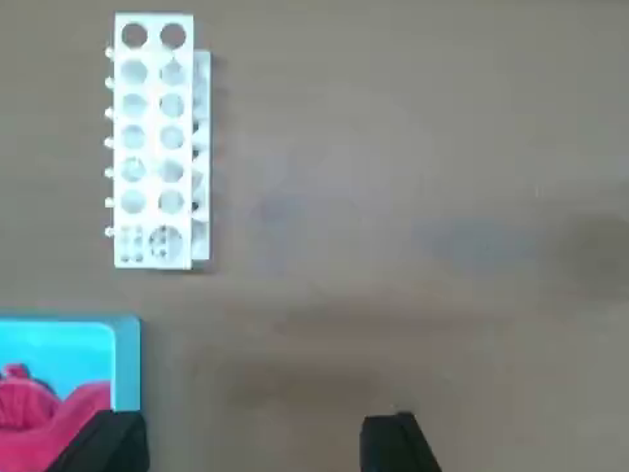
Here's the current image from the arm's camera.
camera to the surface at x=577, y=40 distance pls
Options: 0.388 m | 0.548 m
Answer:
0.548 m
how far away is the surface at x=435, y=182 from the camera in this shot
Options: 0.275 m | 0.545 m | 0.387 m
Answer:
0.545 m
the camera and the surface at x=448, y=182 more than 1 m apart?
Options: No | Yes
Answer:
No
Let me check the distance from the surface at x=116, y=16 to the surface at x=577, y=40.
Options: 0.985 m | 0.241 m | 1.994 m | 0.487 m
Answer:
0.487 m
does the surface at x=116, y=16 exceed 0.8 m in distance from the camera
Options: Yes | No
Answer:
No
